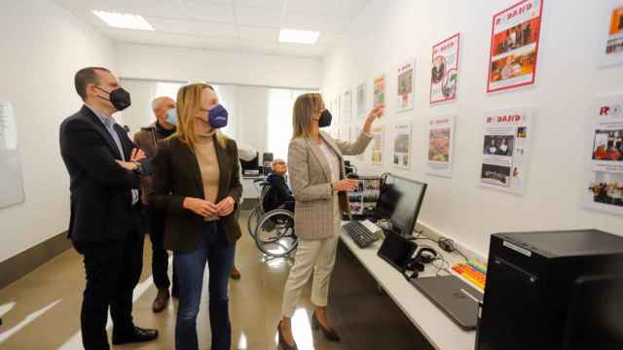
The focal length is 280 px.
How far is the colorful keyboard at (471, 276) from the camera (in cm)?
142.4
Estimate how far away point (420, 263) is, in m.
1.561
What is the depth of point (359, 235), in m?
1.937
